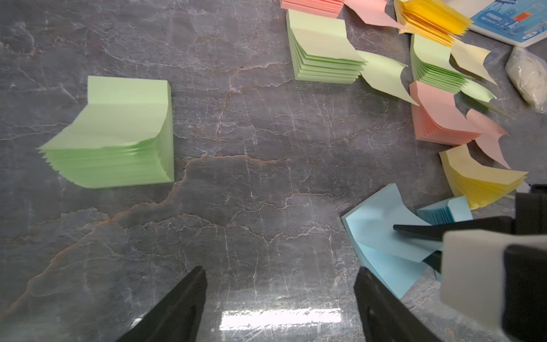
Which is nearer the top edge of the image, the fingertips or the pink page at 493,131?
The pink page at 493,131 is closer to the top edge than the fingertips.
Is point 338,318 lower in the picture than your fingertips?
Yes.
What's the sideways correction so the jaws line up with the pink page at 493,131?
About 13.3 in to the right, I think.
